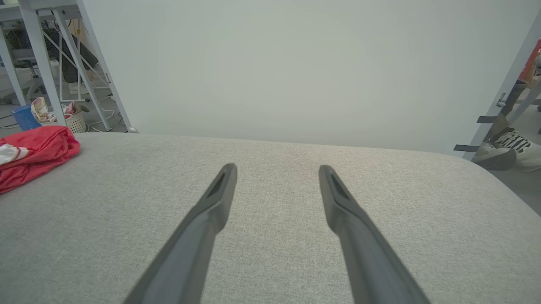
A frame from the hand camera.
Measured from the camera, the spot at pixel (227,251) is 24 cm away.
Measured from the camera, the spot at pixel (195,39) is 58 cm away.
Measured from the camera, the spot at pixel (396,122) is 58 cm away.
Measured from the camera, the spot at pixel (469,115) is 53 cm away.
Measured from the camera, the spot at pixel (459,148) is 59 cm away.
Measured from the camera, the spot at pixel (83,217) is 28 cm away.
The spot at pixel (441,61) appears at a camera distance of 48 cm.
